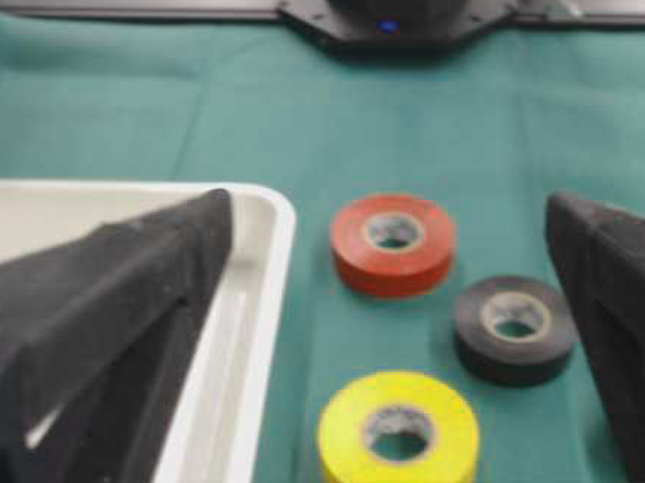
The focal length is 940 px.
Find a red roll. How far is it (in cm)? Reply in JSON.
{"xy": [393, 273], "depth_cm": 53.9}
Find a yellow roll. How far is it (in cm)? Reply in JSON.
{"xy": [356, 414], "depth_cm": 45.4}
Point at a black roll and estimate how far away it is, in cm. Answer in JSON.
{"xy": [515, 360], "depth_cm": 48.3}
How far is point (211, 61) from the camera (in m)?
0.76
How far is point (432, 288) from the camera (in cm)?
55.4
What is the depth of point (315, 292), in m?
0.55
